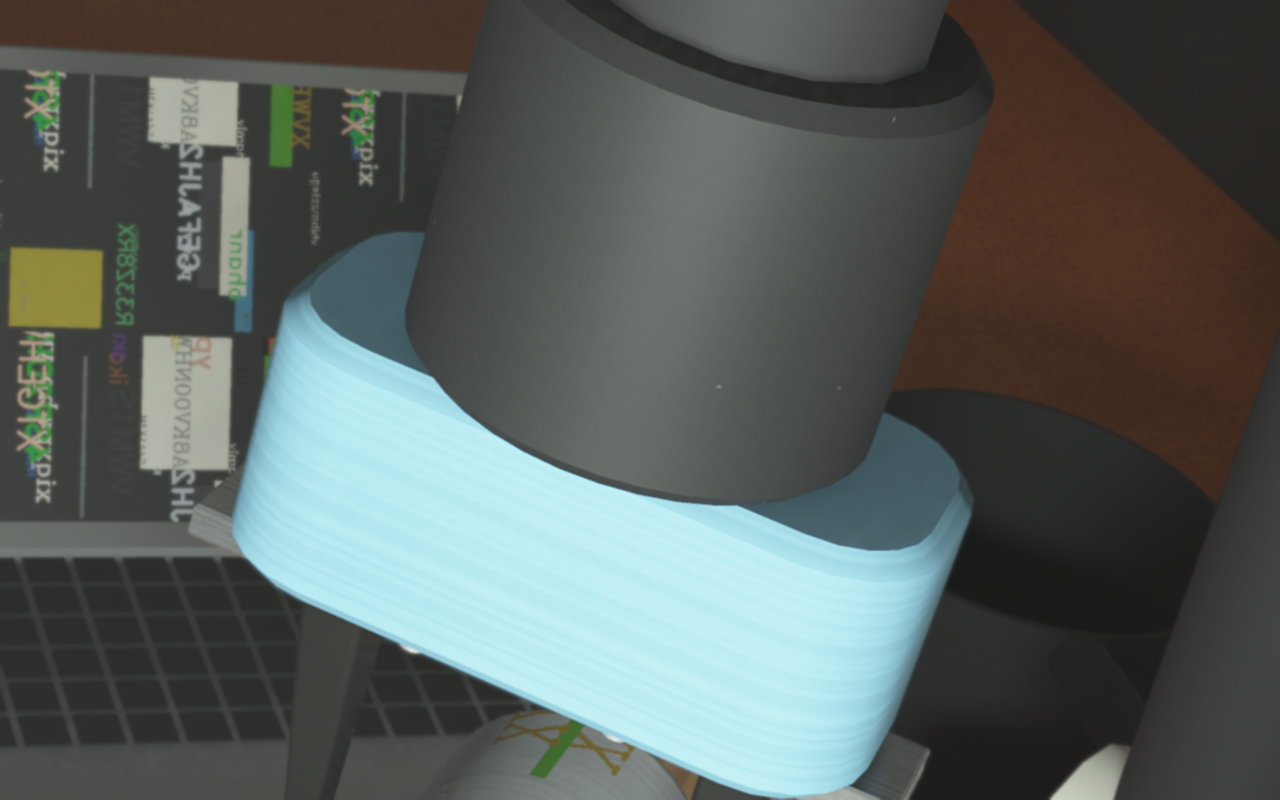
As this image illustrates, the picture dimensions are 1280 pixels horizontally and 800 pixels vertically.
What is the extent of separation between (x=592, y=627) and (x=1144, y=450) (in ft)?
2.750

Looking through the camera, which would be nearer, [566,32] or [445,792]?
[566,32]

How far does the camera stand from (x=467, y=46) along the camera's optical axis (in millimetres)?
1695

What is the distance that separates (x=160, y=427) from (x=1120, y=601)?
1.296 feet

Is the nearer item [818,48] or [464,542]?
[818,48]

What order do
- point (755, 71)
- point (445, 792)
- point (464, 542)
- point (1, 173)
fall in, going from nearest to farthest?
point (755, 71) < point (464, 542) < point (445, 792) < point (1, 173)

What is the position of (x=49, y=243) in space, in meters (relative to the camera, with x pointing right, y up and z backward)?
(-0.219, 0.058, -1.184)

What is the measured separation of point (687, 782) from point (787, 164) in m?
0.590

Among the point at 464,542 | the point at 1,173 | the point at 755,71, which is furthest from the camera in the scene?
the point at 1,173

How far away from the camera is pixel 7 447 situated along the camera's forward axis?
1180 millimetres

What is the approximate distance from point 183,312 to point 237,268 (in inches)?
1.06

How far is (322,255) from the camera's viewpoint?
122.7 cm

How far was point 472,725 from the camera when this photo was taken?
115.3 cm

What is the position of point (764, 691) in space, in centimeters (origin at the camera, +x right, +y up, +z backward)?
(1.8, -4.2, -46.0)

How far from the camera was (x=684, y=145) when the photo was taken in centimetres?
42.1

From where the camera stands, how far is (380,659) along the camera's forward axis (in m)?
1.174

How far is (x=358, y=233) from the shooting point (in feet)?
4.042

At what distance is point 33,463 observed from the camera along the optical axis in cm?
118.4

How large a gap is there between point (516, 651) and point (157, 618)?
71.2 cm

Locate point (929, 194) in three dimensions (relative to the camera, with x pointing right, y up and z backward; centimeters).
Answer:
(4.0, 2.8, -43.7)

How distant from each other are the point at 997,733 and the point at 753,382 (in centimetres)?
74.8

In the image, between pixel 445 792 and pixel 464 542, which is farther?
pixel 445 792

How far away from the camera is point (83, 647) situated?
1140mm
